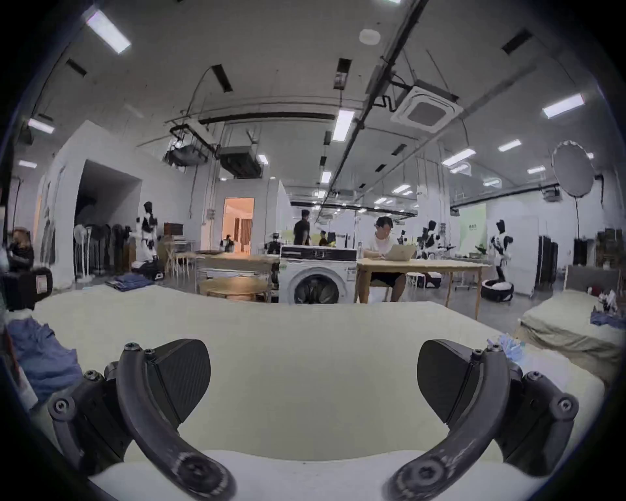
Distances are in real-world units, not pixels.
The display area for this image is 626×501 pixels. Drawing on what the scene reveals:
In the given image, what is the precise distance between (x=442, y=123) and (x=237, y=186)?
248.73 inches

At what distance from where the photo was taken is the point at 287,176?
26.216ft

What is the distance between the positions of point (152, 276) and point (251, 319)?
3421 millimetres

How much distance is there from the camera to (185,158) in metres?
4.421

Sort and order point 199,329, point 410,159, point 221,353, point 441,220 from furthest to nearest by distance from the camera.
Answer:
point 410,159, point 441,220, point 199,329, point 221,353

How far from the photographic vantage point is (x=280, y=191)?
21.749 feet

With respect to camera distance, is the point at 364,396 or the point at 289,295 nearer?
the point at 364,396

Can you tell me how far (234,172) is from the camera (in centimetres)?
549.3

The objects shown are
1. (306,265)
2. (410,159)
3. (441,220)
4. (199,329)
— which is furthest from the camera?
(410,159)

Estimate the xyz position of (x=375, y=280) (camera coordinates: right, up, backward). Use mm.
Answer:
(780, -372, -2224)

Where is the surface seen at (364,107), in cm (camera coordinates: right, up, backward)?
(111.1, 308.1, -310.6)

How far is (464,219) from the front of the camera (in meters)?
4.006

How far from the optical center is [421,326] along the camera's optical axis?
0.618 meters

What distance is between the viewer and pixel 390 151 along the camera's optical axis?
22.665 ft

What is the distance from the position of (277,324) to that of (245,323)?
11.9 cm

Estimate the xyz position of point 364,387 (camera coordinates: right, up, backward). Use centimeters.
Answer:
(10.9, -29.3, -31.6)

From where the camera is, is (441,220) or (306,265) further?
(441,220)

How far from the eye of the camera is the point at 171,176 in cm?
434.4

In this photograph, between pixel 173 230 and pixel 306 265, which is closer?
pixel 306 265

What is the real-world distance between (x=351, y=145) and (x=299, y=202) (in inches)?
158.33

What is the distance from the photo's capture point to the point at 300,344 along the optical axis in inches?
19.86

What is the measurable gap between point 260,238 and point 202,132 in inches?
151.10

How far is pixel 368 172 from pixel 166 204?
8.366 m
